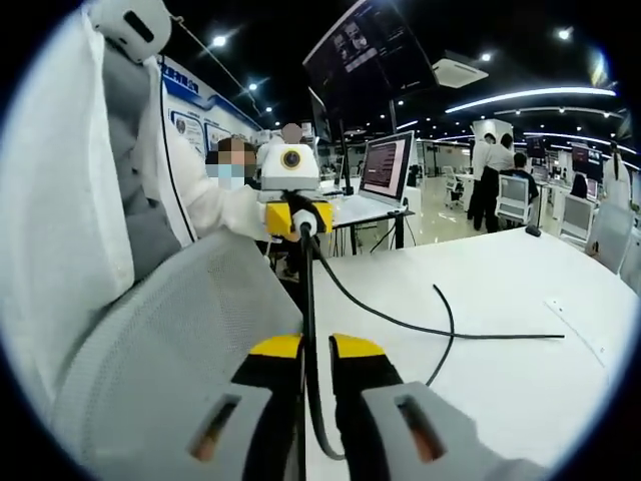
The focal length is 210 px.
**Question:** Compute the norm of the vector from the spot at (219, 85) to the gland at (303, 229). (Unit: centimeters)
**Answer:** About 362.4 cm.

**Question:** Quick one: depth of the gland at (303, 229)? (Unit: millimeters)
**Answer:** Estimated at 163 mm.

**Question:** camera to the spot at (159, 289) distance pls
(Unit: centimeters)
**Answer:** It's about 18.0 cm away.

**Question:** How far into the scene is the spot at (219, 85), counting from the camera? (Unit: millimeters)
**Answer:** Depth: 2349 mm.

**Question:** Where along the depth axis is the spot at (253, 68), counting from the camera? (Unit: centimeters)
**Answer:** Maybe 236.7 cm.

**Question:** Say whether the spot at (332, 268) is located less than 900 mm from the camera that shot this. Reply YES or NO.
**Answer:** YES.

